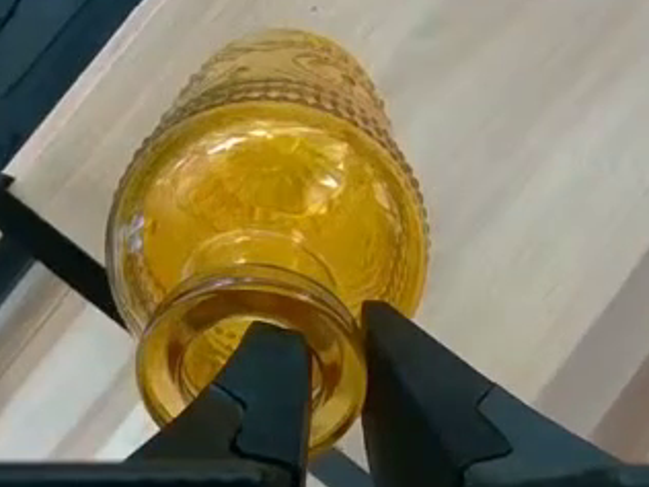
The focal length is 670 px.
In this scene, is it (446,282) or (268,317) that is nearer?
(268,317)

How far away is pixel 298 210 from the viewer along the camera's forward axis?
11.8 cm

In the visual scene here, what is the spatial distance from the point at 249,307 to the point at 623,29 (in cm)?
21.6

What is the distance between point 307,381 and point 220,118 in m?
0.058

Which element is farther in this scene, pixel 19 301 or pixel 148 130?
pixel 19 301

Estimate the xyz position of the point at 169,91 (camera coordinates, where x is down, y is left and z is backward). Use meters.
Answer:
(-0.054, 0.055, -0.230)

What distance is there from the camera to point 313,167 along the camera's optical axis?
11.9 centimetres

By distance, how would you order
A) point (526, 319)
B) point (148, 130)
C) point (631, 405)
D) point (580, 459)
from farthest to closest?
point (631, 405) > point (526, 319) > point (148, 130) > point (580, 459)

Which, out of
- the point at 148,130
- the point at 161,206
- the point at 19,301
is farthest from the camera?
the point at 19,301

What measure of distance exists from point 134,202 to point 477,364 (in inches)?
6.51

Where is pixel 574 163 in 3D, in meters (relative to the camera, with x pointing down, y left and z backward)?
(-0.030, -0.092, -0.250)

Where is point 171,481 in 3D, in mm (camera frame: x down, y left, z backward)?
(13, 8, -35)

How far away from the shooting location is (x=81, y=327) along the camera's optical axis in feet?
1.216

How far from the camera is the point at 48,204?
22.6 centimetres

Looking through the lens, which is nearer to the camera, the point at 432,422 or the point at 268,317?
the point at 432,422

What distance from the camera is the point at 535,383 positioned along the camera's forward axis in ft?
0.824

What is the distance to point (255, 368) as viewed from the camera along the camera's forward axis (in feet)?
0.261

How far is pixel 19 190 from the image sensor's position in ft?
0.741

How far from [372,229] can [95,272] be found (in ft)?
0.372

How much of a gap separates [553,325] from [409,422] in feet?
0.615

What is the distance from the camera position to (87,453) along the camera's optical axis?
1.225ft

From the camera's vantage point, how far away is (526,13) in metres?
0.246
